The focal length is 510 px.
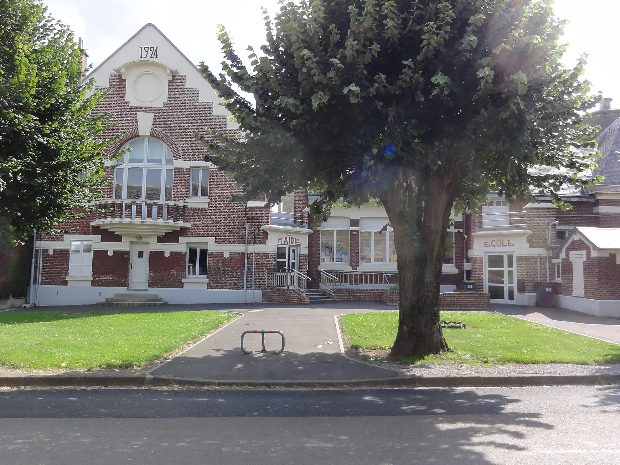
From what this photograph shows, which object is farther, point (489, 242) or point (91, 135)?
point (489, 242)

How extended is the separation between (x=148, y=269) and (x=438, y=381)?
18.6m

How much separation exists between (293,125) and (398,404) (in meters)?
4.63

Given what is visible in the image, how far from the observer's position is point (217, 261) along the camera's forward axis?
2430 centimetres

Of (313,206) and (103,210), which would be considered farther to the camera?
(103,210)

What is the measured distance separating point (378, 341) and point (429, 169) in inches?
178

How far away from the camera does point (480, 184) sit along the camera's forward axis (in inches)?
455

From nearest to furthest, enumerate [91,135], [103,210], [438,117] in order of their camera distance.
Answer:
[438,117], [91,135], [103,210]

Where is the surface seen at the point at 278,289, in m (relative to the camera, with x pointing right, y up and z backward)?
(-1.43, -2.64, -23.79)

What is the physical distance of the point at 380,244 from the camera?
2752 cm

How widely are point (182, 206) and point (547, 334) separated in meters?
16.7

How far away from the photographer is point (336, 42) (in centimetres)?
892

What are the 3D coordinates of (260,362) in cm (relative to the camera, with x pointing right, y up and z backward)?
(-94, -246, -986)

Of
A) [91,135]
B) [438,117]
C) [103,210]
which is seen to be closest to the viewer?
[438,117]

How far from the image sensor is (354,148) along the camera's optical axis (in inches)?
357

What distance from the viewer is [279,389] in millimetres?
8316

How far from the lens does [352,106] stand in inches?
335

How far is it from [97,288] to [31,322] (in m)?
7.74

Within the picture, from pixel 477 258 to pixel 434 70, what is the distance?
19.0 m

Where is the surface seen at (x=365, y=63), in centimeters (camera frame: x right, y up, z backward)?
(93, 283, -855)

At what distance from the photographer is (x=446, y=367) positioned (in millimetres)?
9274

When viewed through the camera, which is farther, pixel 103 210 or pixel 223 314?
pixel 103 210

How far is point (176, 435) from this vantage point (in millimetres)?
5766
